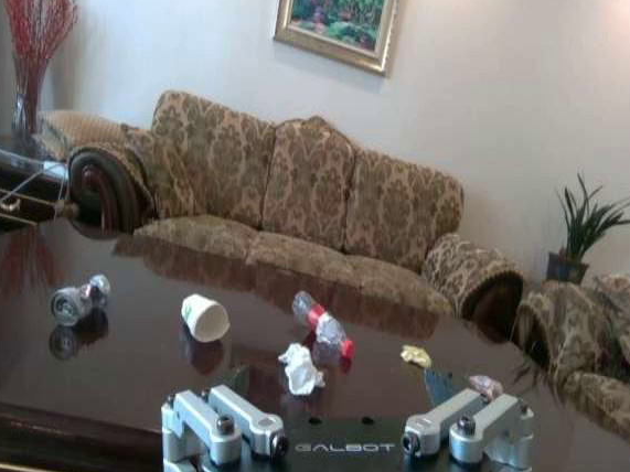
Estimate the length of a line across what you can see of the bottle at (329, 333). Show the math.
True size: about 20.4 cm
Opposite edges: (293, 299), (352, 354)
Apparent size = sqrt((352 - 293)^2 + (354 - 299)^2) = 81 px
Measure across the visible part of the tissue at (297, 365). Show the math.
True size: about 9.9 cm
Opposite edges: (288, 347), (312, 392)
Apparent size = sqrt((312 - 288)^2 + (392 - 347)^2) = 51 px
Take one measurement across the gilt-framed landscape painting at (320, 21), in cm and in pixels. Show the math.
True size: about 80.0 cm
Opposite edges: (278, 15), (392, 31)
Apparent size = sqrt((392 - 278)^2 + (31 - 15)^2) = 115 px
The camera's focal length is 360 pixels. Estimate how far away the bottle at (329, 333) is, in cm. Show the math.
Depth = focal length * true size / apparent size = 360 * 20.4 / 81 = 90.7 cm
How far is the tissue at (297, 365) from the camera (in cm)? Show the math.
Depth = focal length * true size / apparent size = 360 * 9.9 / 51 = 69.9 cm
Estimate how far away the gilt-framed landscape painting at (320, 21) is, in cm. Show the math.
Depth = focal length * true size / apparent size = 360 * 80.0 / 115 = 250.4 cm
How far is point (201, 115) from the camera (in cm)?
226.6
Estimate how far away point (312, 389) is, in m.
0.712
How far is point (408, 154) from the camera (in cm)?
267.4
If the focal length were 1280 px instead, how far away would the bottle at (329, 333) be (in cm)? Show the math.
Depth = focal length * true size / apparent size = 1280 * 20.4 / 81 = 322.4 cm
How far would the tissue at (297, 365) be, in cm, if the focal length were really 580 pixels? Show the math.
Depth = focal length * true size / apparent size = 580 * 9.9 / 51 = 112.6 cm
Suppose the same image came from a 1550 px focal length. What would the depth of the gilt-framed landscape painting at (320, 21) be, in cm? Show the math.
Depth = focal length * true size / apparent size = 1550 * 80.0 / 115 = 1078.3 cm
